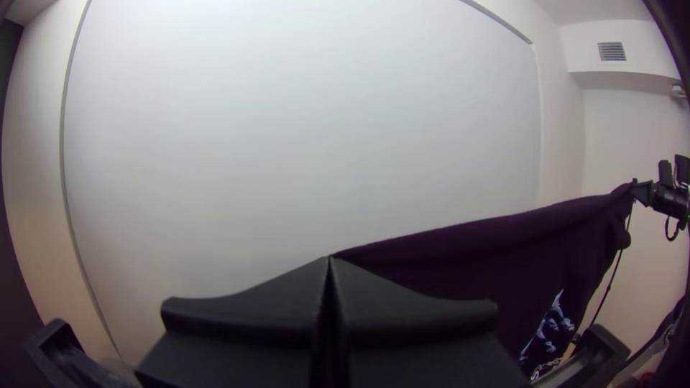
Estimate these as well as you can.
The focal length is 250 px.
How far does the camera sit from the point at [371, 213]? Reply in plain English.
The distance between the lens and the point at [371, 213] is 26.4in.

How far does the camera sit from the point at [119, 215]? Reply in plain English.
The distance between the lens and the point at [119, 215] is 20.5in.

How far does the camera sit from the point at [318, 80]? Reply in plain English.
The distance between the lens and the point at [318, 80] is 23.4in.

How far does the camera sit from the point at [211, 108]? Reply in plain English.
The distance between the lens and the point at [211, 108] is 21.5in.

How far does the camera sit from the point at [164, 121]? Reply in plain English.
The distance between the lens and the point at [164, 121] is 20.6in.

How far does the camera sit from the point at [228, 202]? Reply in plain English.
The distance between the lens and the point at [228, 202] is 23.1in.

